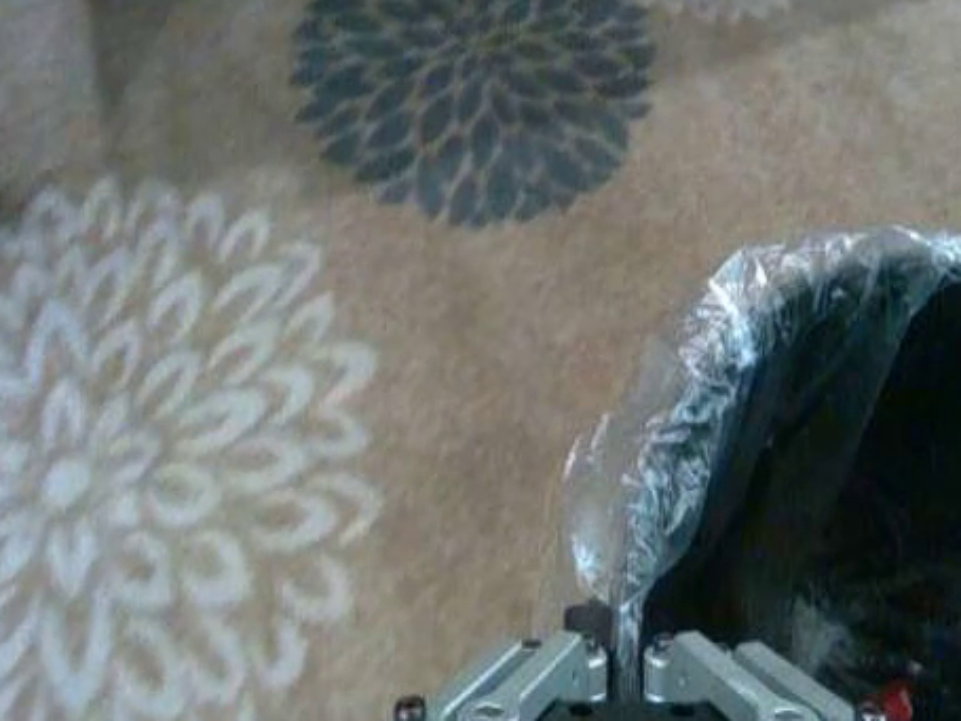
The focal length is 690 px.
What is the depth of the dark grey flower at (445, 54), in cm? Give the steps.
True size ≈ 34.4 cm
Edge pixels: (309, 7), (632, 120)
Size in pixels = √((632 − 309)² + (120 − 7)²) = 342 px
Depth = focal length × true size ÷ size in pixels = 690 × 34.4 ÷ 342 = 69.4 cm
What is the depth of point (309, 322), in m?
0.56
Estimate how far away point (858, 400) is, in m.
0.22
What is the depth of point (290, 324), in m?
0.56
